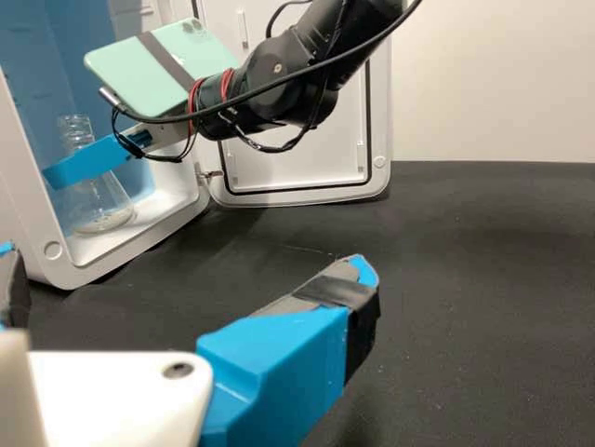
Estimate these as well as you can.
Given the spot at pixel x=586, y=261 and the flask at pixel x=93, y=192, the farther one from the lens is the flask at pixel x=93, y=192.
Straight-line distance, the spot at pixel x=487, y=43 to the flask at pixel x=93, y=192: 0.62 m.
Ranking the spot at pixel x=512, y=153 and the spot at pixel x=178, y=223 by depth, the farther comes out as the spot at pixel x=512, y=153.
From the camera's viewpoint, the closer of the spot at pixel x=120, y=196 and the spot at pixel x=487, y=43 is the spot at pixel x=120, y=196.
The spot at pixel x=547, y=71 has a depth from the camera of 0.65 m.
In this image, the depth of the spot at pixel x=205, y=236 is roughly 0.56 m.
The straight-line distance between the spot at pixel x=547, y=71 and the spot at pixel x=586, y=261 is 0.37 m.
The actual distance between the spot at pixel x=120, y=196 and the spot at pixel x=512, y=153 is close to 0.62 m.
